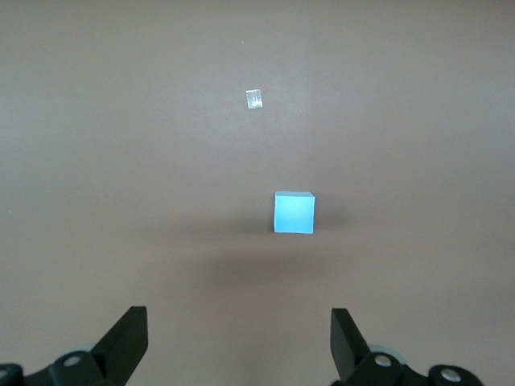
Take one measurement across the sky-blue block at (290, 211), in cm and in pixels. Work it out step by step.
True span ≈ 6.4 cm
Edge pixels: (274, 211), (314, 213)
Apparent span = √((314 - 274)² + (213 - 211)²) = 40 px
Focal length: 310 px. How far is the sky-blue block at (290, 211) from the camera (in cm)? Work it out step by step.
Depth = focal length × true span / apparent span = 310 × 6.4 / 40 = 49.6 cm
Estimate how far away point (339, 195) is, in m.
0.550
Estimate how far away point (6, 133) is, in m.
0.536
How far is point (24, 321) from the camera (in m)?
0.595
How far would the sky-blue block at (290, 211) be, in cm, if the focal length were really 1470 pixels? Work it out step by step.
Depth = focal length × true span / apparent span = 1470 × 6.4 / 40 = 235.2 cm
